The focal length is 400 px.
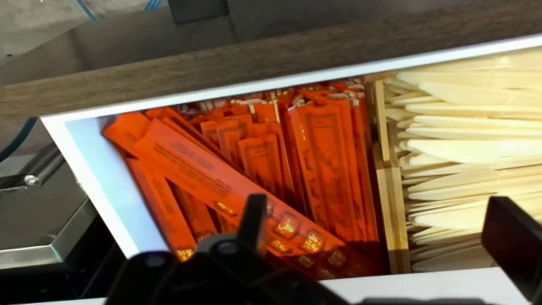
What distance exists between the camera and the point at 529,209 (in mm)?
304

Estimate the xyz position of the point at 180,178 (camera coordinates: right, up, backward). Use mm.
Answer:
(-66, -19, -300)

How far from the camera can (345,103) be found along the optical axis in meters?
0.276

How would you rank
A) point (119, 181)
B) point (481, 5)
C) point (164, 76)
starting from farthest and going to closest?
point (119, 181) > point (164, 76) > point (481, 5)

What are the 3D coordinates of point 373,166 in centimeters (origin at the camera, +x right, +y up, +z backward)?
(8.1, -1.1, -31.5)

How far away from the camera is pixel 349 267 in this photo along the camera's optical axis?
0.351 m

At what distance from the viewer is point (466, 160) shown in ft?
0.958

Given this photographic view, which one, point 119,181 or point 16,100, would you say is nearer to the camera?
point 16,100

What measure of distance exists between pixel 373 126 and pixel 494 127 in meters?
0.086

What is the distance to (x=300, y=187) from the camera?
331 mm

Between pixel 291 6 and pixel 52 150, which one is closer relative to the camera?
pixel 291 6

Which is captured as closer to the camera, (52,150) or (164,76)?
(164,76)

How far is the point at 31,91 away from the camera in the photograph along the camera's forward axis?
22.3 centimetres

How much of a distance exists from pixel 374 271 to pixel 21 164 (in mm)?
369

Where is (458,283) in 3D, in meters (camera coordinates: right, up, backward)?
(0.114, -0.079, -0.235)

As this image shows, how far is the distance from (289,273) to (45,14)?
1.190m

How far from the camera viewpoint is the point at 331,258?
1.134 feet

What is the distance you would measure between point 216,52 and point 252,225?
4.06 inches

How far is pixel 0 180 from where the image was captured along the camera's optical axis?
410 mm

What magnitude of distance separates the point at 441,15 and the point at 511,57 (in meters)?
0.123

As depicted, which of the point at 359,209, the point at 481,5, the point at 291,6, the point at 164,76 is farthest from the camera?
the point at 359,209

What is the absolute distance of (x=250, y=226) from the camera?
130 millimetres

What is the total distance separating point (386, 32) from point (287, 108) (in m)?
0.112
